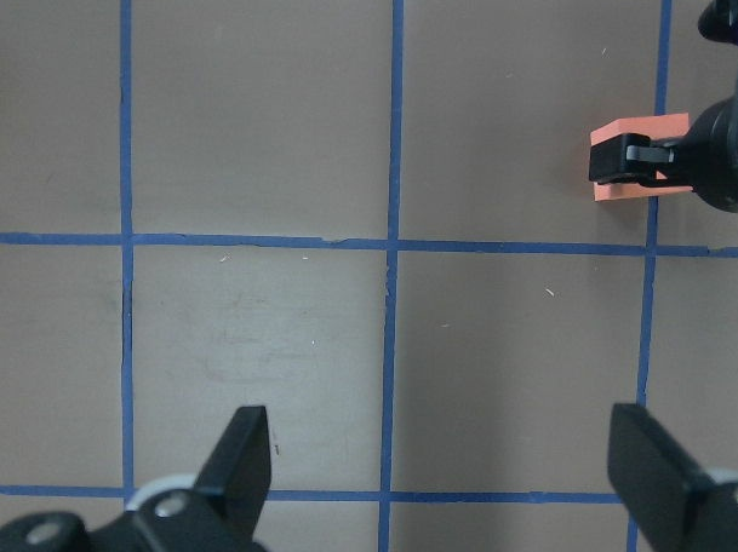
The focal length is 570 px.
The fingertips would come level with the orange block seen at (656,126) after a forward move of 32.7 cm.
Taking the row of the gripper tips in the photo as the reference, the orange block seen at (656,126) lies above it.
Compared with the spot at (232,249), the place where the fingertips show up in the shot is lower.
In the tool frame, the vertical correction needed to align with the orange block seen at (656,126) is 9.7 cm up.
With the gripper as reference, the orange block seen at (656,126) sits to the right.
